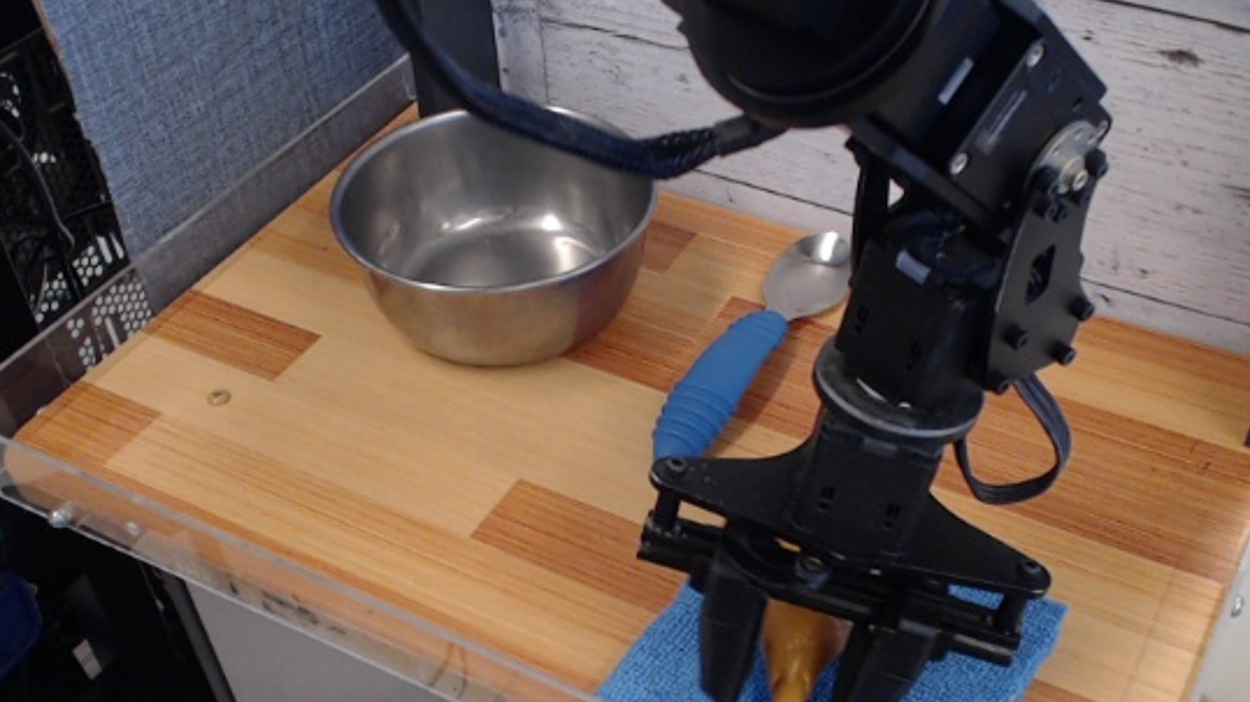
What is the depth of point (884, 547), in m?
0.346
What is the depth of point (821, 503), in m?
0.341
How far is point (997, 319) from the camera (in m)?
0.295
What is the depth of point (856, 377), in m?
0.325
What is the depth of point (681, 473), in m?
0.359
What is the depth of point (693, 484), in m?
0.356
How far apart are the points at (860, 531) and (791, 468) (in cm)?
3.3
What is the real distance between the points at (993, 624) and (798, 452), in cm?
6.7
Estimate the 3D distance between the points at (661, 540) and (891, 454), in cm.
7.0
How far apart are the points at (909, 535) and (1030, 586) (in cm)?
3.5
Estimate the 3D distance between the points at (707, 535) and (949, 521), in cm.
6.3
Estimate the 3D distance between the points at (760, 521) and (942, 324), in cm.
7.5
